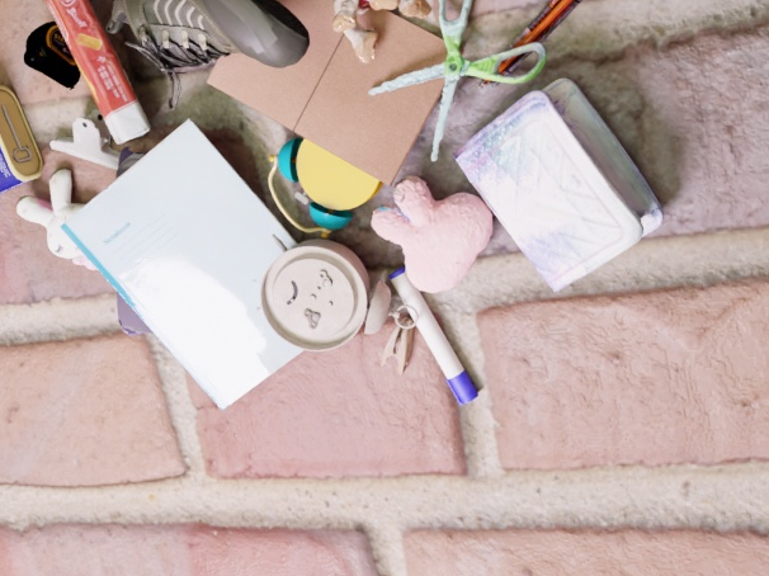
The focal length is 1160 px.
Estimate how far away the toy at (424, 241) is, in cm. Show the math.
Opposite edges: (377, 208), (463, 279)
True size ≈ 10.4 cm
Apparent size = √((463 - 377)² + (279 - 208)²) = 112 px
Distance = focal length × true size / apparent size = 1160 × 10.4 / 112 = 107.7 cm
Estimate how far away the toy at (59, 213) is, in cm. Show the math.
Opposite edges: (57, 169), (94, 270)
True size ≈ 11.7 cm
Apparent size = √((94 - 57)² + (270 - 169)²) = 108 px
Distance = focal length × true size / apparent size = 1160 × 11.7 / 108 = 125.7 cm
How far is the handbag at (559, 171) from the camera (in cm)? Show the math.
Opposite edges: (506, 109), (614, 257)
True size ≈ 16.1 cm
Apparent size = √((614 - 506)² + (257 - 109)²) = 183 px
Distance = focal length × true size / apparent size = 1160 × 16.1 / 183 = 102.1 cm
